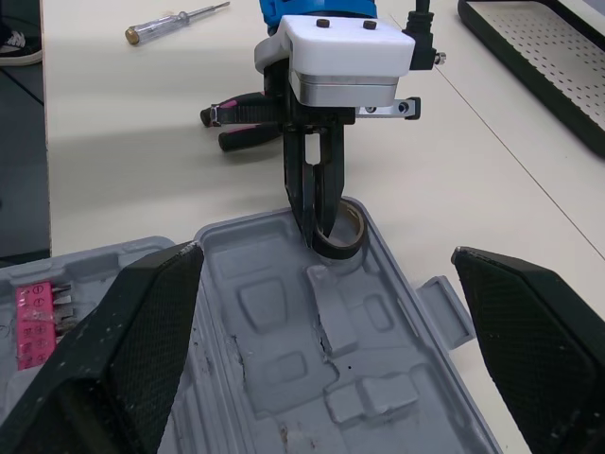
Point 567,352 appears at a camera distance of 0.062 metres.
Comparing point 383,283 with point 531,37, the nearer to the camera is point 383,283.
From the viewpoint of this photo, point 127,275 is 0.072 metres away.
The camera's distance to point 564,134 comes out to 0.388 metres.
The estimated depth of point 596,227 from the camera is 0.319 metres.
The depth of point 531,102 is 0.411 metres.
